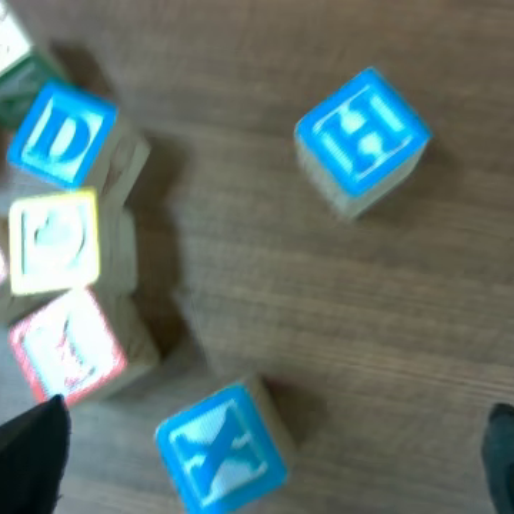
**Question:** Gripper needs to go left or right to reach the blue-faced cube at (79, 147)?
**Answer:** left

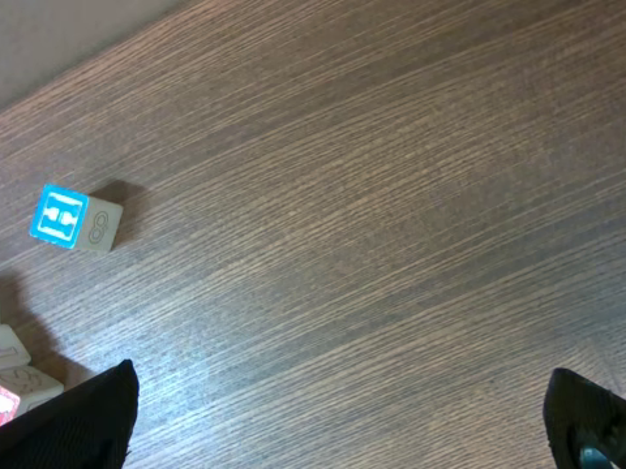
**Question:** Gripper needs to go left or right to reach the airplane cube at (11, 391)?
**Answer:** left

